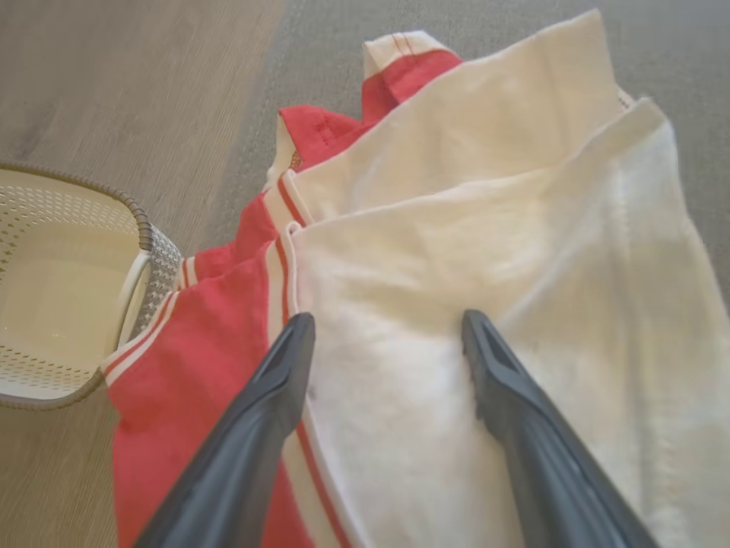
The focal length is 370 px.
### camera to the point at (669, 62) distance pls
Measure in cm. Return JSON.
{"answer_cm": 17.5}

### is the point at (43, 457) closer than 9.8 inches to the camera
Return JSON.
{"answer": false}

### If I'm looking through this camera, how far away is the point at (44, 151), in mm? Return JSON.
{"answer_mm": 567}

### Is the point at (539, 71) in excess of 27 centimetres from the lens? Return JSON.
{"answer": false}

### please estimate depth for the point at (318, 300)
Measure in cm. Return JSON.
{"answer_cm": 11.4}

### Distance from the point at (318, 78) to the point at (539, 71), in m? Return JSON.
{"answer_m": 0.118}

